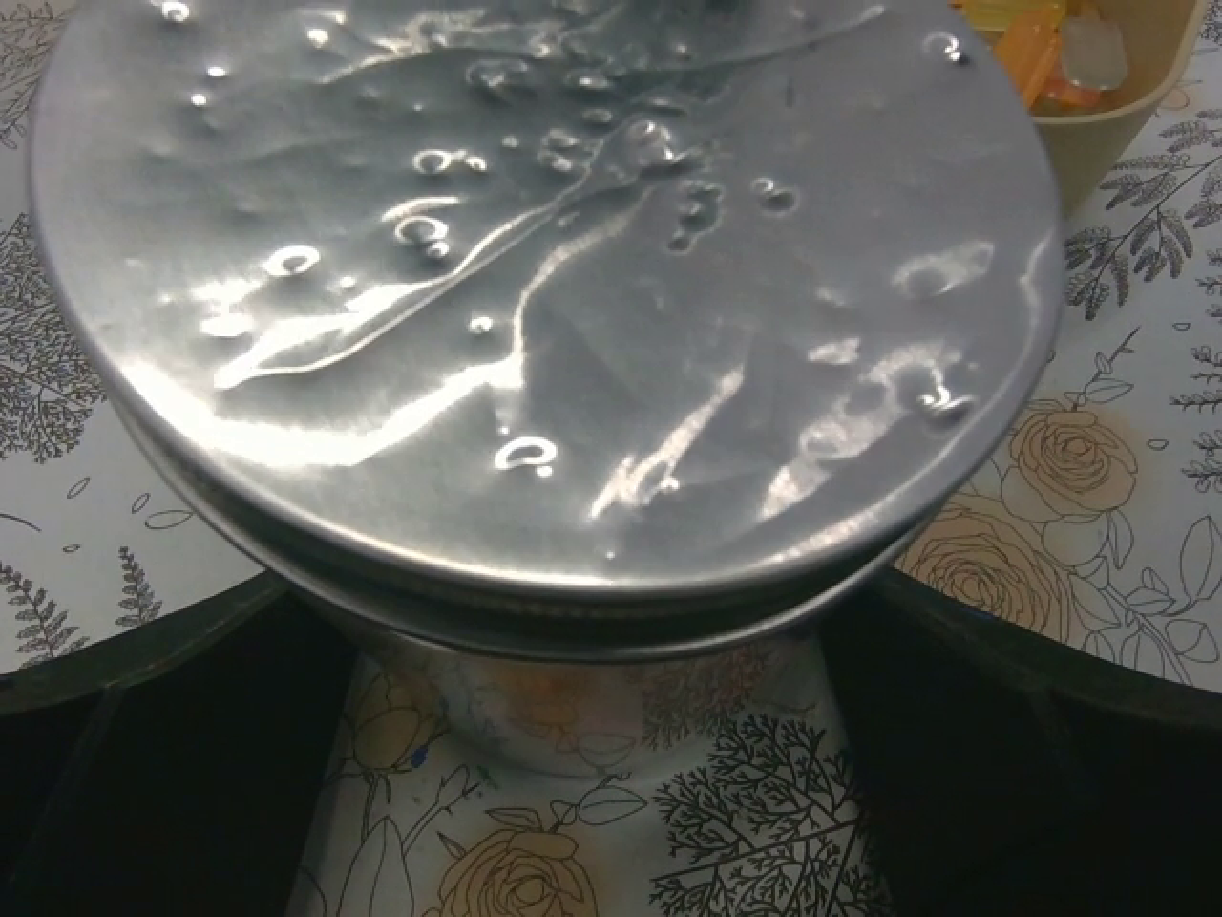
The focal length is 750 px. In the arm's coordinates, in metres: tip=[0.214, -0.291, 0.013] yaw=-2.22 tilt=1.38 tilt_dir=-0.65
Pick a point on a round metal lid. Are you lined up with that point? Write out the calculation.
Round metal lid: at (608, 300)
Spot straight below the gripper: (589, 556)
Offset right in the image ≈ 0.002 m
Offset up in the image ≈ -0.020 m (measured in the arm's xy plane; from this camera angle, the point appears above the landing spot)
Image right, in the arm's axes = (cos(yaw), sin(yaw)) = (cos(-2.22), sin(-2.22)) = (-0.605, -0.797)
Image up, in the arm's axes = (-sin(yaw), cos(yaw)) = (0.797, -0.605)
Move = offset right × image right + offset up × image up = 0.002 × (-0.605, -0.797) + (-0.020) × (0.797, -0.605) = (-0.017, 0.011) m
Target = tip + move = (0.214, -0.291) + (-0.017, 0.011) = (0.197, -0.280) m
Length of the move = √((-0.017)² + 0.011²) = 0.02025 m
Lined up (within 0.02 m)? 0.02025 ≥ 0.02, so no
